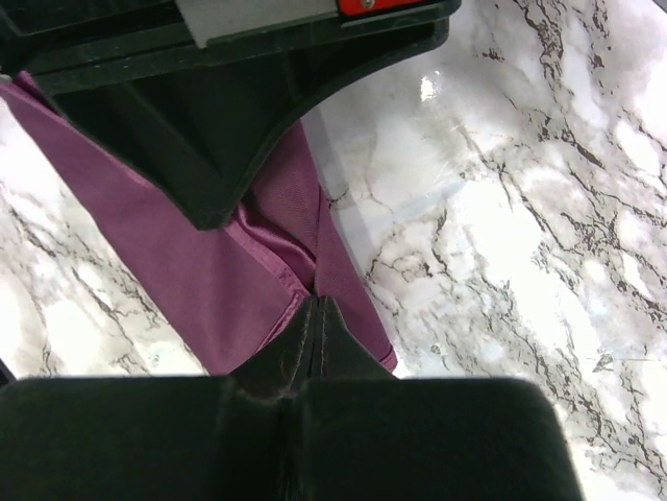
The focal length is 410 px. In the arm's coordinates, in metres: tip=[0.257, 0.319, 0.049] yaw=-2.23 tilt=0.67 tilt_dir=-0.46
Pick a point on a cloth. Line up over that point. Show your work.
Cloth: at (230, 284)
Spot straight below the gripper: (323, 299)
Error right in the picture ≈ -0.038 m
Error up in the picture ≈ 0.003 m
Picture right, in the arm's axes = (cos(yaw), sin(yaw)) = (cos(-2.23), sin(-2.23)) = (-0.612, -0.790)
Picture up, in the arm's axes = (-sin(yaw), cos(yaw)) = (0.790, -0.612)
Move = error right × picture right + error up × picture up = -0.038 × (-0.612, -0.790) + 0.003 × (0.790, -0.612) = (0.026, 0.028) m
Target = tip + move = (0.257, 0.319) + (0.026, 0.028) = (0.283, 0.347) m
Distance to move = √(0.026² + 0.028²) = 0.038 m
Lined up before moving (within 0.02 m)? 0.038 ≥ 0.02, so no
